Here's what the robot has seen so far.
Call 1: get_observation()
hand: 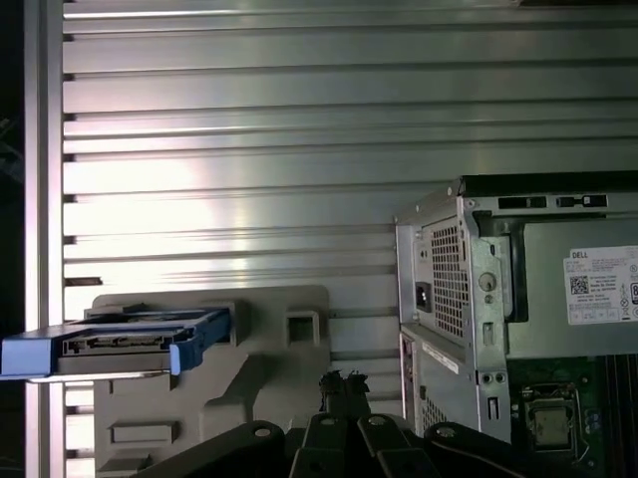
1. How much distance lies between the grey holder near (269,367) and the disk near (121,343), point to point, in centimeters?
16.9
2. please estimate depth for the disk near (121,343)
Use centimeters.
21.6
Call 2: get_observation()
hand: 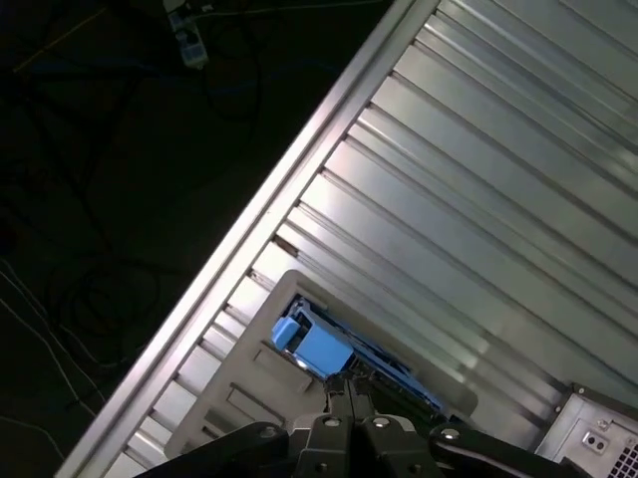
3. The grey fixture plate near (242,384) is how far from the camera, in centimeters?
35.7
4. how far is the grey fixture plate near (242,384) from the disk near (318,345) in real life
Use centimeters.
17.5
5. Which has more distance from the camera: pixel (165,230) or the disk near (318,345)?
pixel (165,230)
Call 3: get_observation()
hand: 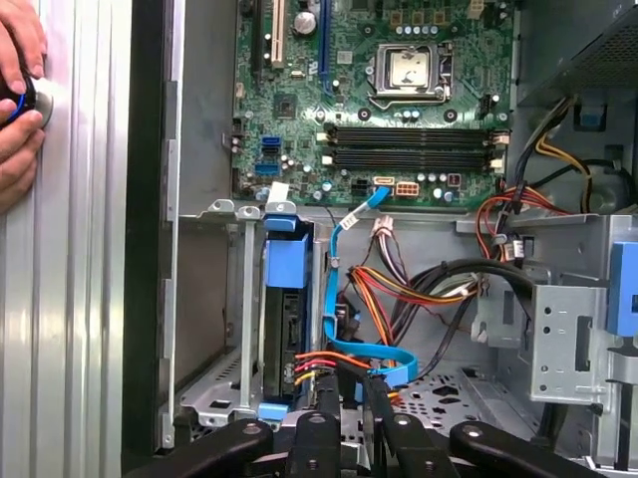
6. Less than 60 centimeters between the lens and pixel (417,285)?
Yep
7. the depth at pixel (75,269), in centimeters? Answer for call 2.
118.0
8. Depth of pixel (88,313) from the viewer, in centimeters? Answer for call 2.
118.1
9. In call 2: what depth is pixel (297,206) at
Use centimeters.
38.1
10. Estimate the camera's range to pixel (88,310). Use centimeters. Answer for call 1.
32.7
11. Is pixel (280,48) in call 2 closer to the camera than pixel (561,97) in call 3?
Nope
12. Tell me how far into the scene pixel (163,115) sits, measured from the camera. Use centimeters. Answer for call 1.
37.8
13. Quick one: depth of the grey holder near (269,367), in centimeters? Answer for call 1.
36.2
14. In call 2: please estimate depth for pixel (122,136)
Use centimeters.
118.5
